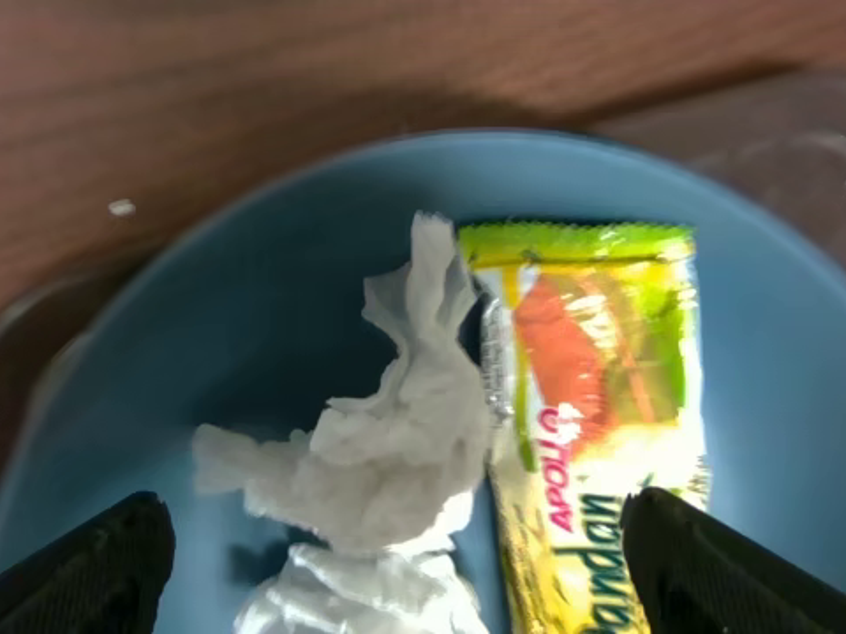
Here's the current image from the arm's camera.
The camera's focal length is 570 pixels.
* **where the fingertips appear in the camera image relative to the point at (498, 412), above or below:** below
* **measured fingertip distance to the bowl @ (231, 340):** 0.066 meters
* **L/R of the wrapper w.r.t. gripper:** right
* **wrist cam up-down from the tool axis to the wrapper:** 0.010 meters up
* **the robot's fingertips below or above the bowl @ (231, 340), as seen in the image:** below
